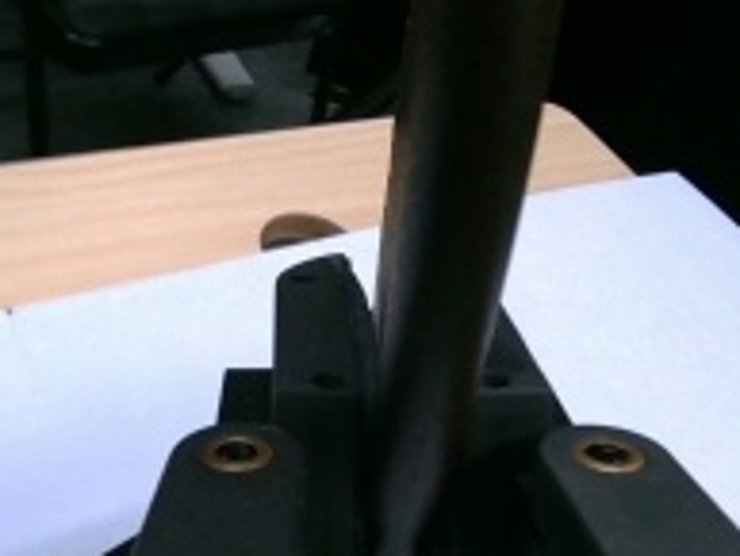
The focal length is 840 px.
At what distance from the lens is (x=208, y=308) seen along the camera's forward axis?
0.323 m

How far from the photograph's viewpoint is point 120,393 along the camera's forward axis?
0.285 metres

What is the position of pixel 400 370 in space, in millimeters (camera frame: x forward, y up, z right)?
(74, -8, 3)

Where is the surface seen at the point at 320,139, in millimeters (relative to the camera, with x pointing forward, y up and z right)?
(459, 75, -28)

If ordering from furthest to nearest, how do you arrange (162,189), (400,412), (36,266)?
1. (162,189)
2. (36,266)
3. (400,412)

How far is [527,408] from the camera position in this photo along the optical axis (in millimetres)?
84

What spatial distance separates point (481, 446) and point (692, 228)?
427 millimetres

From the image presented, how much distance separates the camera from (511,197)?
0.065 m

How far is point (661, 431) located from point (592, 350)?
0.149 ft

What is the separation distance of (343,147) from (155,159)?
0.105m

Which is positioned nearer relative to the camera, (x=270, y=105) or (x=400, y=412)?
(x=400, y=412)

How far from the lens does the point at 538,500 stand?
76 mm

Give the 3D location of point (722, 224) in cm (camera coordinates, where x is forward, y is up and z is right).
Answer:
(48.6, 3.0, 20.0)

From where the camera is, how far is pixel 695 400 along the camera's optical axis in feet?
1.234

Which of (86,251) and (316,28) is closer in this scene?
(86,251)

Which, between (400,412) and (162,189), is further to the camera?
(162,189)

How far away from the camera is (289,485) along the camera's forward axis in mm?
71

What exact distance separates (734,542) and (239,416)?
52 mm

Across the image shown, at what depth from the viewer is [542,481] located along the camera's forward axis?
0.247 feet

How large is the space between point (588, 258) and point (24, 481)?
0.285m

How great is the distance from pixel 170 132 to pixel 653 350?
1145 millimetres

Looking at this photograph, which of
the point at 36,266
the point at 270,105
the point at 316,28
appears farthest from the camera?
the point at 270,105

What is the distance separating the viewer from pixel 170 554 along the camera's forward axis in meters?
0.061
